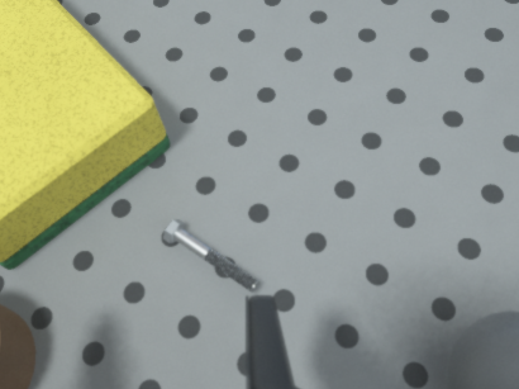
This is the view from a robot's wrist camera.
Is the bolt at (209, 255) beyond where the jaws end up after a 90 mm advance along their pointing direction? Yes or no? No.
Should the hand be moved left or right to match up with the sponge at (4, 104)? Left, that's it.
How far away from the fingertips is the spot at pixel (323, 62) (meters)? I'd put it at 0.118 m.
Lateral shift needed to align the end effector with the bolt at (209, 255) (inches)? 0.7 in to the right, more or less.
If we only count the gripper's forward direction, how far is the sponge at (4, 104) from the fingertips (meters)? 0.068 m ahead.
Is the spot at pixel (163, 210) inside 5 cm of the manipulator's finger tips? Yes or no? No.
